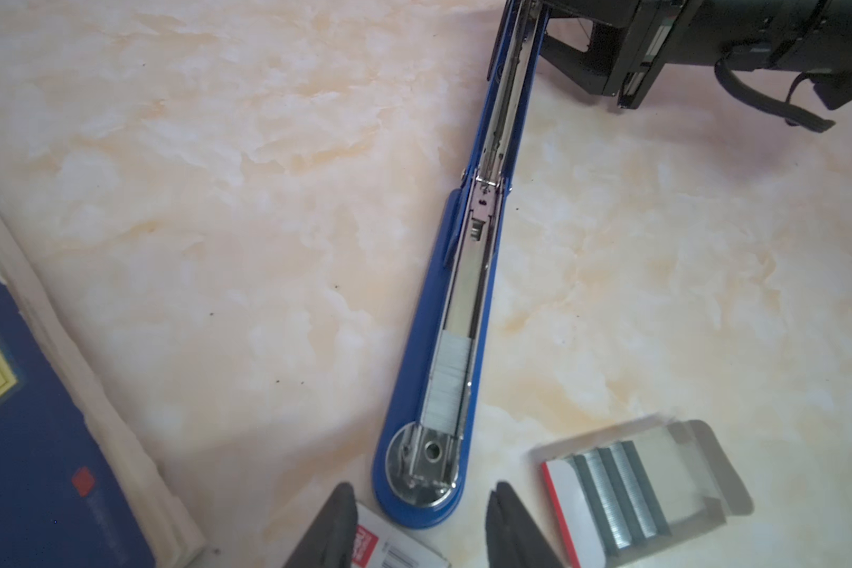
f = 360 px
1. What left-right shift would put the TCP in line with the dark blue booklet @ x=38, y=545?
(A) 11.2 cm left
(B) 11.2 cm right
A
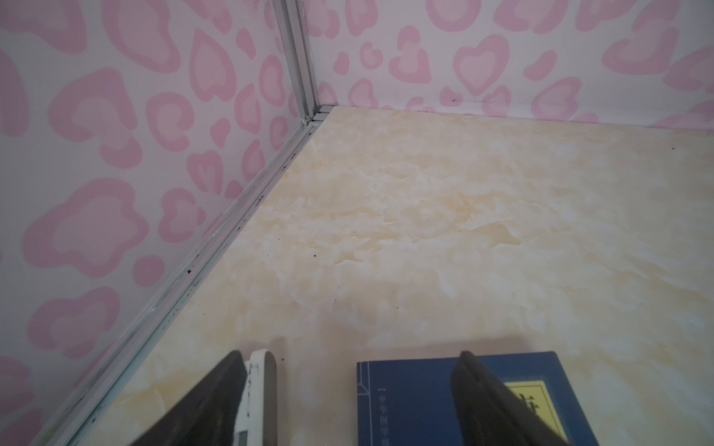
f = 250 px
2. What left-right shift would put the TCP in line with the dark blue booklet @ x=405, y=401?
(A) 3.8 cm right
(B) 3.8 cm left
A
